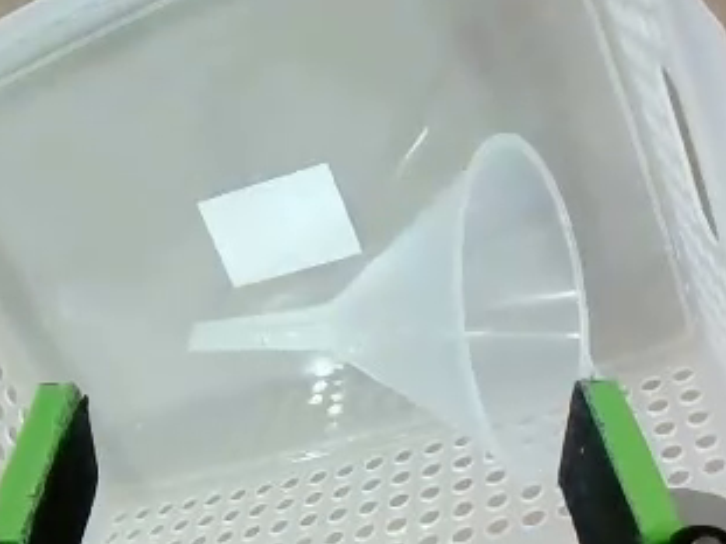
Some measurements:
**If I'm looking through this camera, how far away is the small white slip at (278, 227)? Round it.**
About 30 cm.

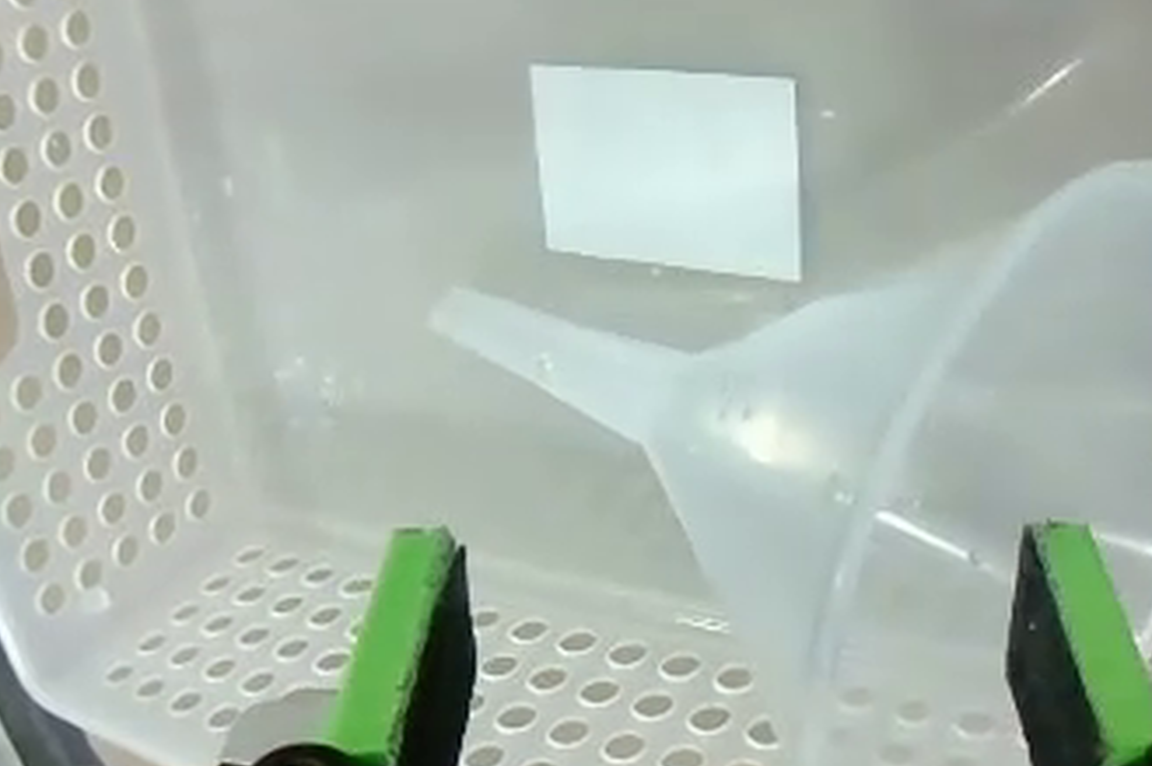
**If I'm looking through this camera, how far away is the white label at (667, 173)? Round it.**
About 22 cm.

